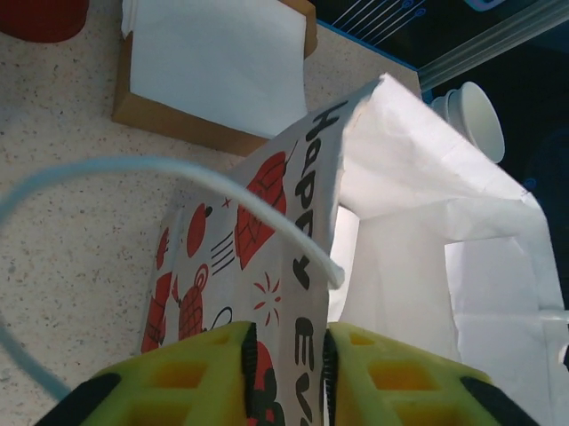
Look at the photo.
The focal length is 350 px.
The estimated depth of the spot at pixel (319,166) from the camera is 101 mm.
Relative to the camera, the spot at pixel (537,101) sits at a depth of 596 mm.
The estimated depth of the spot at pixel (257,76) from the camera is 372 mm.
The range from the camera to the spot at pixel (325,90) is 509 mm.
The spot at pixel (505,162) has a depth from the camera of 632 mm.
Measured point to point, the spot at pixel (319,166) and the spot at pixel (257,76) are 305 mm apart.
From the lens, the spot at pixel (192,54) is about 327 mm away.
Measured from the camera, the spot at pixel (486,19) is 597 mm away.
